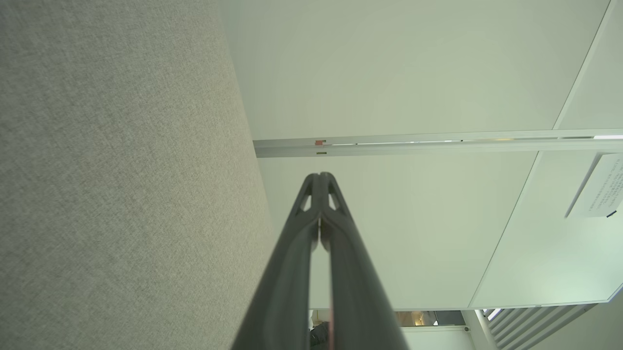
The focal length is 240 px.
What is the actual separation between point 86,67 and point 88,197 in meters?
0.08

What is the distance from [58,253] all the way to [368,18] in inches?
26.83

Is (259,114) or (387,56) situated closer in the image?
(387,56)

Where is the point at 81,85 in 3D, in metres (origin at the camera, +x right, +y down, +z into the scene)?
(-0.144, -0.051, 0.141)

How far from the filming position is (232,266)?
13.57 inches

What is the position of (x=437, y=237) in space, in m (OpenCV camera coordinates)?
(0.489, 0.277, 0.914)

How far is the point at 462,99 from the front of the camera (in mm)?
648

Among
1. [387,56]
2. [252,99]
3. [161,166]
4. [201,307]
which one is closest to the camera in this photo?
[161,166]

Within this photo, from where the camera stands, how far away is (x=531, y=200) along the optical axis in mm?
785

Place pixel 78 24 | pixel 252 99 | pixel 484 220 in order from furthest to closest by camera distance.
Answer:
pixel 484 220 → pixel 252 99 → pixel 78 24

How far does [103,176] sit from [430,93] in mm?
717

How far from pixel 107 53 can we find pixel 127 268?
0.518 ft

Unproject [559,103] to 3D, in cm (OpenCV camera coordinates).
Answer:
(67.8, -17.3, 61.5)

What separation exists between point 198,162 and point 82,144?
125 millimetres

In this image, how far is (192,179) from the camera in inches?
10.01

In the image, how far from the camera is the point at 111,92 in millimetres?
161

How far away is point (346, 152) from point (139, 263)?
0.65 metres

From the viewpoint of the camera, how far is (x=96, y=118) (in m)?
0.15

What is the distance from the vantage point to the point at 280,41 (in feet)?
2.08

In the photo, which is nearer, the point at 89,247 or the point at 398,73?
the point at 89,247

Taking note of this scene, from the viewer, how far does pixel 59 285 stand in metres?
0.13

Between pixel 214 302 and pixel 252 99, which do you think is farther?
pixel 252 99

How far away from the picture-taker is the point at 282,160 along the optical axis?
2.710ft
